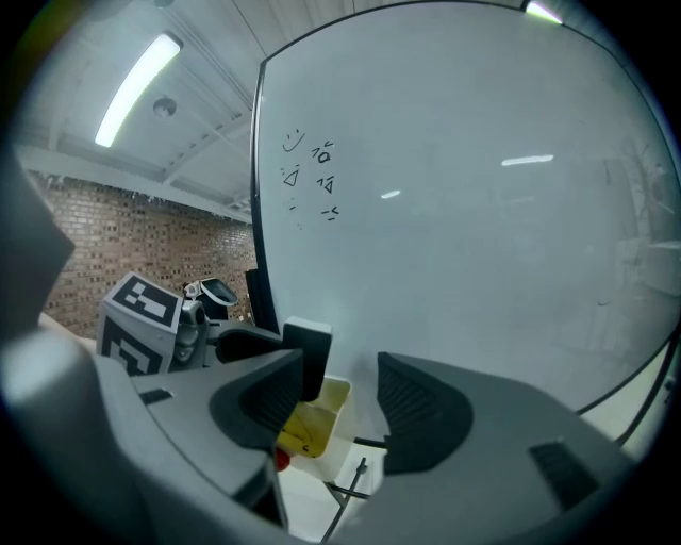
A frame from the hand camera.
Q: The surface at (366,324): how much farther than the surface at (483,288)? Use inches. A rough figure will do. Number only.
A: 2
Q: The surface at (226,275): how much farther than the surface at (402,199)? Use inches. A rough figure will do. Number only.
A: 100
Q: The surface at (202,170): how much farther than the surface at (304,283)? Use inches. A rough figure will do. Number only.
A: 60
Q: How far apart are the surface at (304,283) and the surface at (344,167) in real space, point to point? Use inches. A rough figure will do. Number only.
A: 6
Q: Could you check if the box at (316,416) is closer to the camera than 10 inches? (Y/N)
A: Y
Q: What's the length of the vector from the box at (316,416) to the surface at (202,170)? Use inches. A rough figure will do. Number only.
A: 121
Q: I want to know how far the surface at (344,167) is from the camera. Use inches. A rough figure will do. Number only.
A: 7
